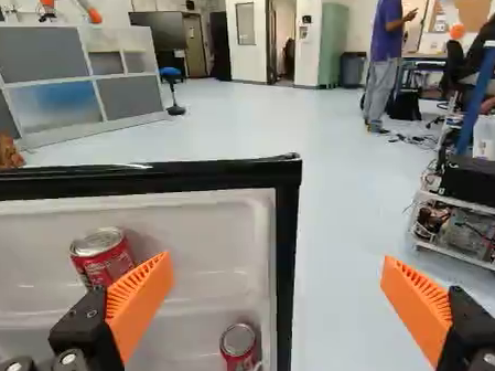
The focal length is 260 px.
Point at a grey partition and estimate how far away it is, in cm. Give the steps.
Pixel: (39, 91)
Endpoints: (49, 25), (49, 142)
Apparent span = 142 - 25 = 117 px
Physical span ≈ 125.9 cm
Distance from the camera = focal length * physical span / apparent span = 260 * 125.9 / 117 = 279.8 cm
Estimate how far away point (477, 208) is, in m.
1.13
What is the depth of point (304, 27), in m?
6.28
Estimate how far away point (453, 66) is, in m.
3.23
